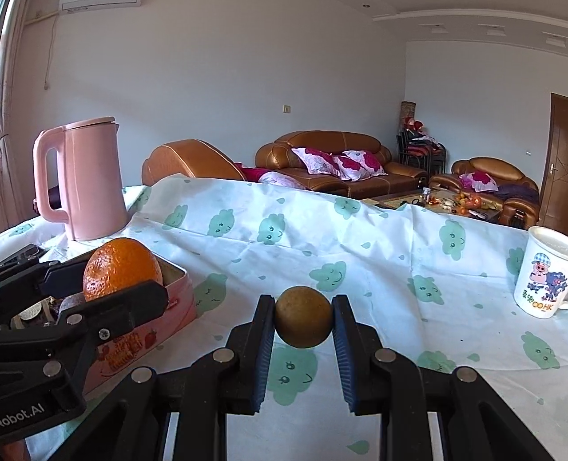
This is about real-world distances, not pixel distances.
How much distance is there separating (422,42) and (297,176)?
12.392ft

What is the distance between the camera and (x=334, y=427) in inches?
5.75

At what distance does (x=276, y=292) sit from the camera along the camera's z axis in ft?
0.98

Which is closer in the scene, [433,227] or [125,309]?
[125,309]

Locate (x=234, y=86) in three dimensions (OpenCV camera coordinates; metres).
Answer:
(-0.516, -1.439, 2.437)

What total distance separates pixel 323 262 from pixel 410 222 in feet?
0.48

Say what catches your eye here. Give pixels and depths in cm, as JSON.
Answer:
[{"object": "brown round fruit", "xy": [303, 317], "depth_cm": 10.4}]

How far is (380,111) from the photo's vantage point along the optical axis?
377.0 cm

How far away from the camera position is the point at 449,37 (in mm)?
2920

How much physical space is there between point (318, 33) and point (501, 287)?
139.10 inches

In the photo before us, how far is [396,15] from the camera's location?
9.274 ft

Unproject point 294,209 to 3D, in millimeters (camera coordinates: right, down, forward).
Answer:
(16, -34, 440)

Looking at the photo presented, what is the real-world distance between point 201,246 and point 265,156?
2.42 m

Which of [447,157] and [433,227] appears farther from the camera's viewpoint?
[447,157]

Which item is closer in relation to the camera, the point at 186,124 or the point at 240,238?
the point at 240,238

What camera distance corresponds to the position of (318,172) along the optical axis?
2.46 meters

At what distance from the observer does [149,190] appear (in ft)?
1.71

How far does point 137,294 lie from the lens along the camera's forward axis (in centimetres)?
10.4
